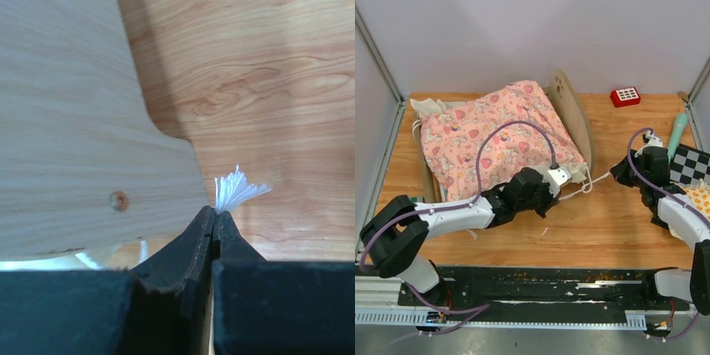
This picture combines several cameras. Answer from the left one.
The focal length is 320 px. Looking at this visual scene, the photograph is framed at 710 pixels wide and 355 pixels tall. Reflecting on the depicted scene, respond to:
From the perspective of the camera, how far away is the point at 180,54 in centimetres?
29.1

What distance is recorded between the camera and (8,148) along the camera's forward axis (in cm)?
15.6

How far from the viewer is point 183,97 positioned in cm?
28.8

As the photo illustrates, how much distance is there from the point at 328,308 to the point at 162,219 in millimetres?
187

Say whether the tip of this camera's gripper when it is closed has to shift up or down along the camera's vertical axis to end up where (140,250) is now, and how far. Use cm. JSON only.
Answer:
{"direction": "down", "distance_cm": 5.2}

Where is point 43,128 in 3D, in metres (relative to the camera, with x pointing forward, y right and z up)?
(0.173, -0.066, 0.025)

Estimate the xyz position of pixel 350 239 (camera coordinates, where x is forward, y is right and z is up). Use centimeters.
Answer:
(19.8, 11.6, -4.2)

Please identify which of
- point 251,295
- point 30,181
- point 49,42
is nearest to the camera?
point 251,295

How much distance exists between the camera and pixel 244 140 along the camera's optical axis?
0.817 ft

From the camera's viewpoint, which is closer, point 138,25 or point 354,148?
point 354,148

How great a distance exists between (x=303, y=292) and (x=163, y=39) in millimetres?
309

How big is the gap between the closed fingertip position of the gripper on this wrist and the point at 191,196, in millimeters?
101

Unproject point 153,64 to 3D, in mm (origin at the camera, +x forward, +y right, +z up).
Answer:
(311, -22, 108)

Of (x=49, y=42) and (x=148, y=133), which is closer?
(x=49, y=42)

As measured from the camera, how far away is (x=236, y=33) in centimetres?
25.7

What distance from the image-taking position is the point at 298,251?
219mm

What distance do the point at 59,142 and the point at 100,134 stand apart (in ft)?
0.094

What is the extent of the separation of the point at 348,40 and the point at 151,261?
206 mm

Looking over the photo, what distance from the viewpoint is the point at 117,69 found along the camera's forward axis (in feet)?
0.773

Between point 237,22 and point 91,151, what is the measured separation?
164 mm

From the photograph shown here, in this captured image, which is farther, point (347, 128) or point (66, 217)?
point (347, 128)

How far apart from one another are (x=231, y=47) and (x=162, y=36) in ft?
0.258

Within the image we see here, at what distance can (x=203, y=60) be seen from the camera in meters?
0.276

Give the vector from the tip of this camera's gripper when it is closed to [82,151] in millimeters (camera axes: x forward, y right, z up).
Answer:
(37, -70, 32)

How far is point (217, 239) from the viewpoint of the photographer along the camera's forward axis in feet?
0.338

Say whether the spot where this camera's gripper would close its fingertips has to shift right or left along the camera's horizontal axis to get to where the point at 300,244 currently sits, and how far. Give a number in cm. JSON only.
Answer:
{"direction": "right", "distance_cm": 7.0}

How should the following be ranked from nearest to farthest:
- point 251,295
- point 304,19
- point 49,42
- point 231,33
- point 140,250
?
point 251,295
point 49,42
point 304,19
point 231,33
point 140,250
